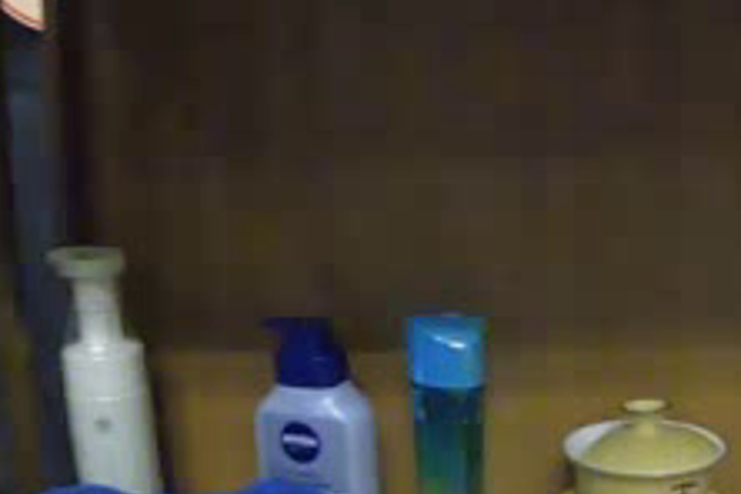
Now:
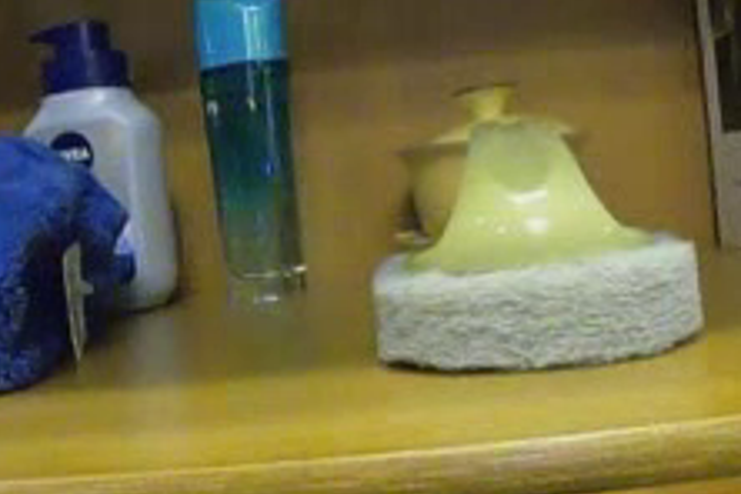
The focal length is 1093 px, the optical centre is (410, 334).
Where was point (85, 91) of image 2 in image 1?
[314, 390]
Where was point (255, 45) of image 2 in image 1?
[461, 371]
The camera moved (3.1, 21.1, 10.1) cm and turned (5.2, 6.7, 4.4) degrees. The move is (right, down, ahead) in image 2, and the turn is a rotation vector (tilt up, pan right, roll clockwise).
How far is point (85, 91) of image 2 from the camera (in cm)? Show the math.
Match in image 1: (314, 390)
Lens distortion: too large to triangulate
Estimated depth ≈ 45.7 cm
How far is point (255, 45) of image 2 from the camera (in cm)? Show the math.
Match in image 1: (461, 371)
Lens distortion: too large to triangulate
Estimated depth ≈ 45.2 cm
